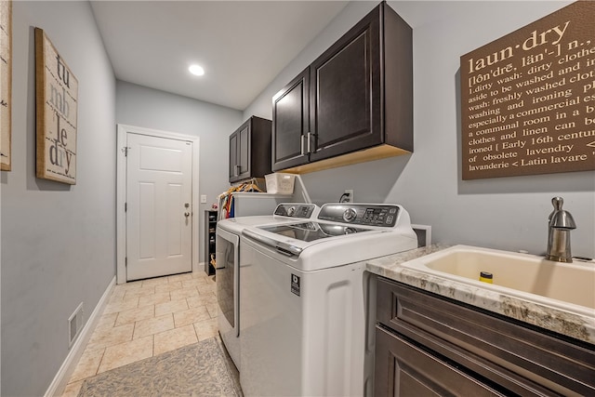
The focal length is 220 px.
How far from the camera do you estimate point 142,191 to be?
9.87ft

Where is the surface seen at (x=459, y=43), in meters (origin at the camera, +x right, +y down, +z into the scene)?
(0.83, -0.80, 1.13)

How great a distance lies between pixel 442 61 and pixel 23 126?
2041 mm

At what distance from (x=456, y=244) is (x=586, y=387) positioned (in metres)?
0.75

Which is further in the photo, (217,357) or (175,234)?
(175,234)

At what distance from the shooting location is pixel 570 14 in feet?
2.67

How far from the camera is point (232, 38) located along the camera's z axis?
211cm

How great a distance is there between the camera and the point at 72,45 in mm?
1459

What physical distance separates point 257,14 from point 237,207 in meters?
1.67

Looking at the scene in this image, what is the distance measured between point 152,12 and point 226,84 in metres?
1.11

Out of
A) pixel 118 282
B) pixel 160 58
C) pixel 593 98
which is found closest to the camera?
pixel 593 98

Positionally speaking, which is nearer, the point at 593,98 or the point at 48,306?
the point at 593,98

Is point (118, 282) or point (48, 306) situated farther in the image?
point (118, 282)

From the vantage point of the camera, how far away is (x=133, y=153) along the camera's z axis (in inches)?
116

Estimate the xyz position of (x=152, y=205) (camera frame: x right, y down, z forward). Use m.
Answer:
(-2.03, 0.10, 3.08)

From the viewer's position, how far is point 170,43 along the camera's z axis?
2176mm

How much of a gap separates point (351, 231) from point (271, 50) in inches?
84.6

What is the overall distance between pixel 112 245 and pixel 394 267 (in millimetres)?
3248

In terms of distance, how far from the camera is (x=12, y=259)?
0.86 metres

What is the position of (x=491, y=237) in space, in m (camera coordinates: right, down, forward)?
(0.89, 0.18, 1.01)

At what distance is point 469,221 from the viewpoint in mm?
1082

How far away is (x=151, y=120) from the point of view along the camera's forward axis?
3.05 m

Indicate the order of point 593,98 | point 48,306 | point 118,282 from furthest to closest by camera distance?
point 118,282, point 48,306, point 593,98
